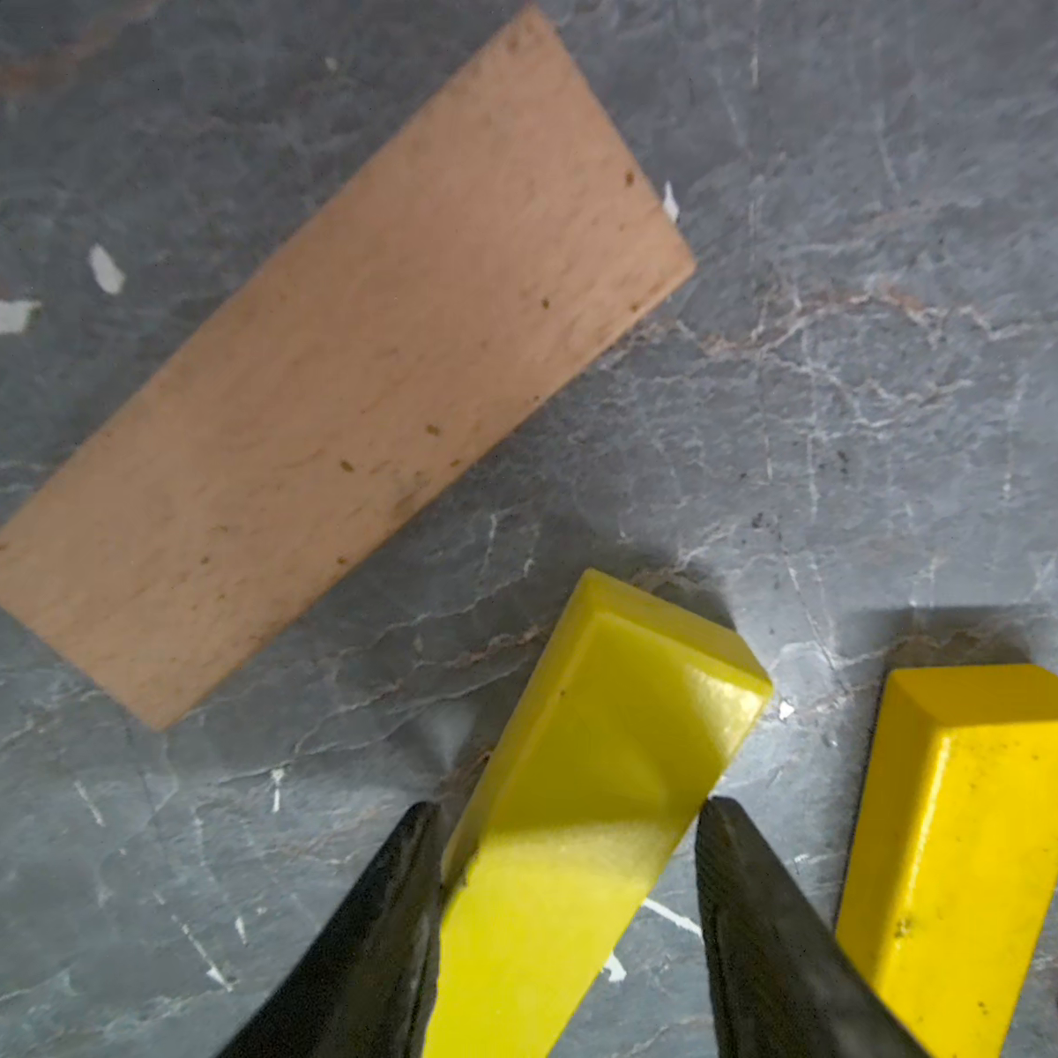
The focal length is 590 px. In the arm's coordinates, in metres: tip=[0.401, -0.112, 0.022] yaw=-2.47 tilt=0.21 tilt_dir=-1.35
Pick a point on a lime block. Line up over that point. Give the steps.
Lime block: pixel (599, 726)
Going straight down, the gripper lands at: (571, 840)
Gap right in the picture ~ 0.003 m
Gap up in the picture ~ 0.026 m
Picture right, in the arm's axes = (cos(yaw), sin(yaw)) = (cos(-2.47), sin(-2.47)) = (-0.783, -0.622)
Picture up, in the arm's axes = (-sin(yaw), cos(yaw)) = (0.622, -0.783)
Move = gap right * picture right + gap up * picture up = 0.003 * (-0.783, -0.622) + 0.026 * (0.622, -0.783) = (0.014, -0.022) m
Target = tip + move = (0.401, -0.112) + (0.014, -0.022) = (0.415, -0.134) m
Distance to move = sqrt(0.014**2 + (-0.022)**2) = 0.026 m
Lined up before the move (within 0.02 m)? 0.026 >= 0.02, so no
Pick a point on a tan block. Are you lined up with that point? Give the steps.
Tan block: pixel (331, 367)
Going straight down, the gripper lands at: (571, 840)
Gap right in the picture ~ -0.028 m
Gap up in the picture ~ 0.071 m
Picture right, in the arm's axes = (cos(yaw), sin(yaw)) = (cos(-2.47), sin(-2.47)) = (-0.783, -0.622)
Picture up, in the arm's axes = (-sin(yaw), cos(yaw)) = (0.622, -0.783)
Move = gap right * picture right + gap up * picture up = -0.028 * (-0.783, -0.622) + 0.071 * (0.622, -0.783) = (0.066, -0.038) m
Target = tip + move = (0.401, -0.112) + (0.066, -0.038) = (0.467, -0.150) m
Distance to move = sqrt(0.066**2 + (-0.038)**2) = 0.076 m
Lined up (within 0.02 m)? 0.076 >= 0.02, so no
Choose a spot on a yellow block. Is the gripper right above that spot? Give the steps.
Yellow block: pixel (964, 824)
Going straight down, the gripper lands at: (571, 840)
Gap right in the picture ~ 0.062 m
Gap up in the picture ~ 0.003 m
Picture right, in the arm's axes = (cos(yaw), sin(yaw)) = (cos(-2.47), sin(-2.47)) = (-0.783, -0.622)
Picture up, in the arm's axes = (-sin(yaw), cos(yaw)) = (0.622, -0.783)
Move = gap right * picture right + gap up * picture up = 0.062 * (-0.783, -0.622) + 0.003 * (0.622, -0.783) = (-0.047, -0.041) m
Target = tip + move = (0.401, -0.112) + (-0.047, -0.041) = (0.354, -0.153) m
Distance to move = sqrt((-0.047)**2 + (-0.041)**2) = 0.062 m
Lined up (within 0.02 m)? 0.062 >= 0.02, so no
